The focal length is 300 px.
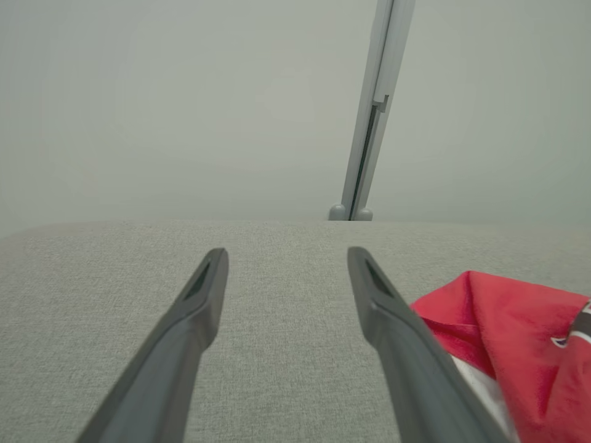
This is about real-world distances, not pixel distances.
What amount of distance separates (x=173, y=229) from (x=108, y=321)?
0.540ft

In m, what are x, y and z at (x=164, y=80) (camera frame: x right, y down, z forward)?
(-0.256, -0.276, 0.599)

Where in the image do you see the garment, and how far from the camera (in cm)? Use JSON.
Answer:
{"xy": [546, 345], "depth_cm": 20.4}

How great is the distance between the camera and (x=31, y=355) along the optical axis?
21.3cm

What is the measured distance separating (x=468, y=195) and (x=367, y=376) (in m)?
0.709

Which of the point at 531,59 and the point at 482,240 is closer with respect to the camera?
the point at 482,240

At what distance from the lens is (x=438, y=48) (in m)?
0.601

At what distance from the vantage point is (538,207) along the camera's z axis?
81.3 centimetres

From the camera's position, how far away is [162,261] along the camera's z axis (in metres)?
0.323

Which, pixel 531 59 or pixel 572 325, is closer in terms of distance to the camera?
pixel 572 325

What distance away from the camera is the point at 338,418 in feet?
0.620

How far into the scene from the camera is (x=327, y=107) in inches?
25.83

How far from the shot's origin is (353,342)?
24.1 centimetres

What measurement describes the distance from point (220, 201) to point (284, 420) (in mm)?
609

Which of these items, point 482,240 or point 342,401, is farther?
point 482,240

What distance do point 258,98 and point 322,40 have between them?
165mm

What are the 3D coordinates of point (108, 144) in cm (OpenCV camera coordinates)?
(-40.2, -16.5, 64.9)

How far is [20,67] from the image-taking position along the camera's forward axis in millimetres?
558
